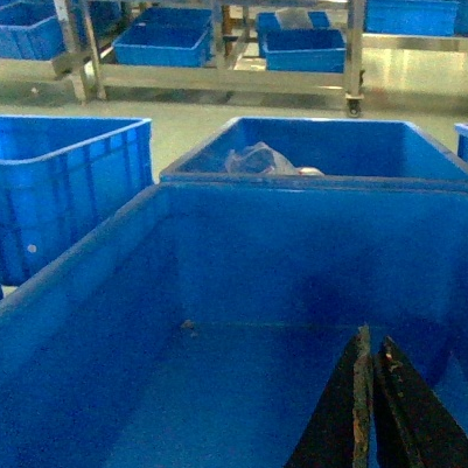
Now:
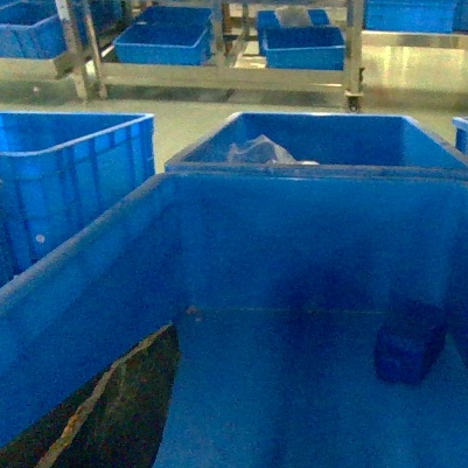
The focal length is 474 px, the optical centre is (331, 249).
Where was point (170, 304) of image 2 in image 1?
[164, 319]
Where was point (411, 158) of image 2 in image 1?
[412, 167]
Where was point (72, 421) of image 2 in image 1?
on the gripper
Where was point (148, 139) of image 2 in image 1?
[145, 145]
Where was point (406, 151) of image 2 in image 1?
[408, 159]
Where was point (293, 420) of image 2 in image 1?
[290, 445]
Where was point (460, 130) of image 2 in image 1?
[463, 137]
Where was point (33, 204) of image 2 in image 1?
[24, 214]
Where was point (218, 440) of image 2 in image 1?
[212, 467]
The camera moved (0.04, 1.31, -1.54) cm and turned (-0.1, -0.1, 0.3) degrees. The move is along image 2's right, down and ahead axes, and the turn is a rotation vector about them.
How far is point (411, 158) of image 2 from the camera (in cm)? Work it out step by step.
Match in image 1: (412, 167)
Lens distortion: small
With the camera's turn undone = (412, 167) rotated by (0.1, 0.1, -0.3) degrees = (412, 166)
Parallax in y = 166 - 158 = 8 px, too small to triangulate
Depth by eye ~ 83.0 cm
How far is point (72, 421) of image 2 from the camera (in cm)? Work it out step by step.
Match in image 1: it moves with the camera, so can't triangulate
Depth by eye ~ 7.0 cm
